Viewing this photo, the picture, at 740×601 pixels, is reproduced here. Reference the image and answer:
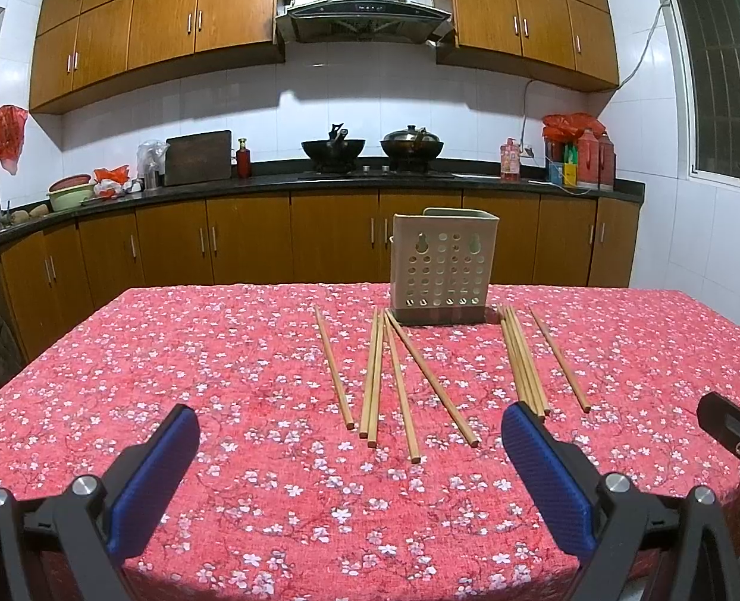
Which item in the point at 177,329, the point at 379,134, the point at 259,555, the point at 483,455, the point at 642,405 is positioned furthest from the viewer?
the point at 379,134

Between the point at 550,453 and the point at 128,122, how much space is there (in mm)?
2518

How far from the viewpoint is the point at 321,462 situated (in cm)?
24.6

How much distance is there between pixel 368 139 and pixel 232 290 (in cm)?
163.9

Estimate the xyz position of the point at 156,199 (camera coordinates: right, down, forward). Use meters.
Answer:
(-0.952, -0.461, 1.399)

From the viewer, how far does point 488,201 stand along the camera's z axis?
156.9 centimetres

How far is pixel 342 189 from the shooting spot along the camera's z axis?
148.9cm

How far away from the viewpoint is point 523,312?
1.685 feet

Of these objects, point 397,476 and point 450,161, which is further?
point 450,161

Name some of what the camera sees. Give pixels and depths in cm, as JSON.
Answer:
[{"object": "table", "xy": [210, 346], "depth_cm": 40.2}, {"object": "perforated holder", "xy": [441, 269], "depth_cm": 44.9}]

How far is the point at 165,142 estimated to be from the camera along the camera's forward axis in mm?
1756

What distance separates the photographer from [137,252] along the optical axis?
1.465m

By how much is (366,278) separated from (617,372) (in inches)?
52.91

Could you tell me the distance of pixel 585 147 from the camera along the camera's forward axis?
1.703 metres

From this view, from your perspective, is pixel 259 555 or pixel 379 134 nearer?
pixel 259 555

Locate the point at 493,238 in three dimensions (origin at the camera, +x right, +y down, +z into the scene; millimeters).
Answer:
(156, -79, 438)

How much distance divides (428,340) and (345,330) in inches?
4.06

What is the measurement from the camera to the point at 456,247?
439 millimetres
